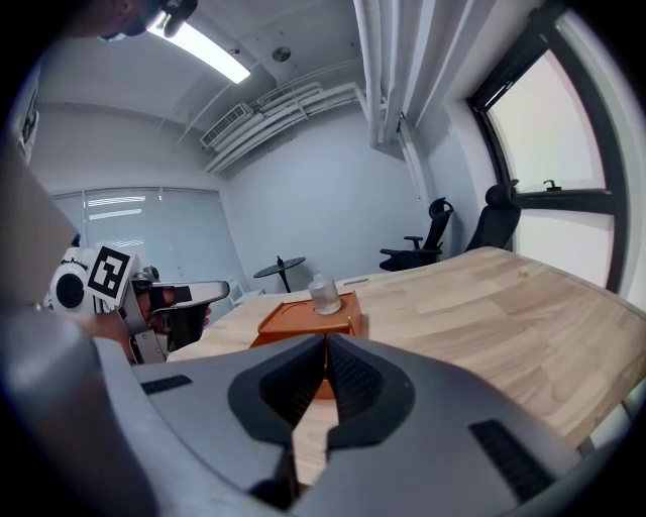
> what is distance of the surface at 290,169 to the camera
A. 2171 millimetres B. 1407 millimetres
A.
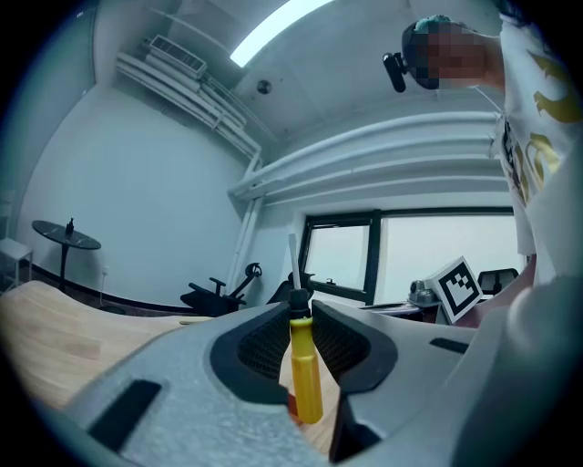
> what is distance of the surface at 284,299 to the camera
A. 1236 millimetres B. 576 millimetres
A.
